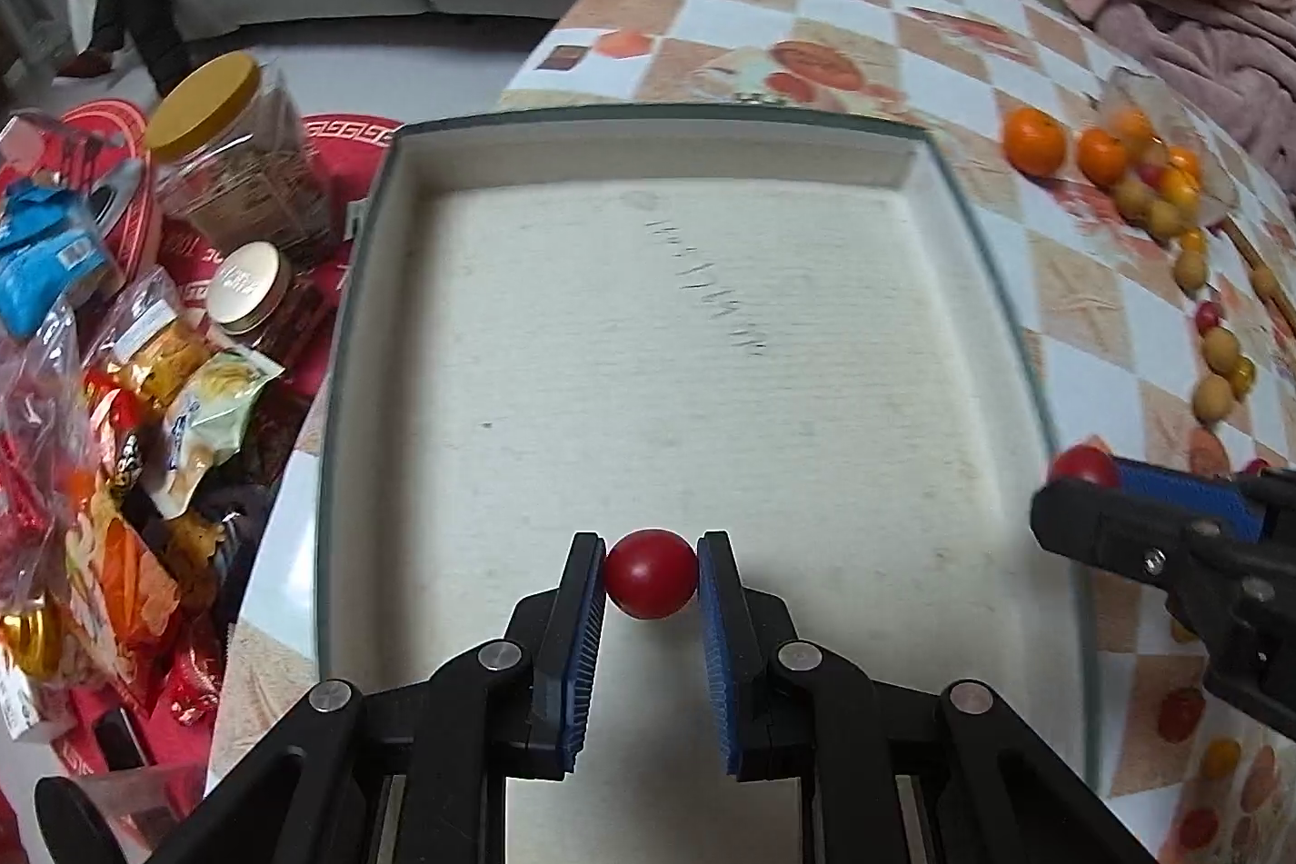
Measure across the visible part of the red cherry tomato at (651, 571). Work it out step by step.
Real size ≈ 1.9 cm
Edge pixels: (651, 529), (651, 620)
Apparent size = 620 - 529 = 91 px
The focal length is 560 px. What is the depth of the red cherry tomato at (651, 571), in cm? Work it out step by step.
Distance = focal length × real size / apparent size = 560 × 1.9 / 91 = 11.7 cm
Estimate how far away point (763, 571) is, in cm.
15.1
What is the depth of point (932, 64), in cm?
26.4
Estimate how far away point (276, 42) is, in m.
1.121
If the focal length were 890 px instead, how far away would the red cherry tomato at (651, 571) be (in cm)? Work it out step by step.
Distance = focal length × real size / apparent size = 890 × 1.9 / 91 = 18.6 cm
